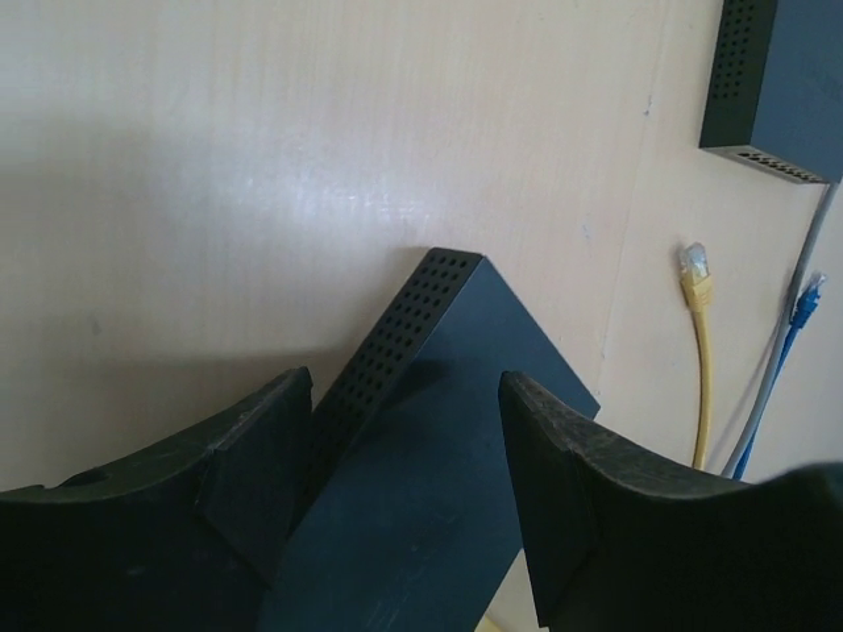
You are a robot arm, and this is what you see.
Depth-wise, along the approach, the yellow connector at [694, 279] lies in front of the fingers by 12 centimeters.
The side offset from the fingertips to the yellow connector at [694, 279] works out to 16 centimeters right.
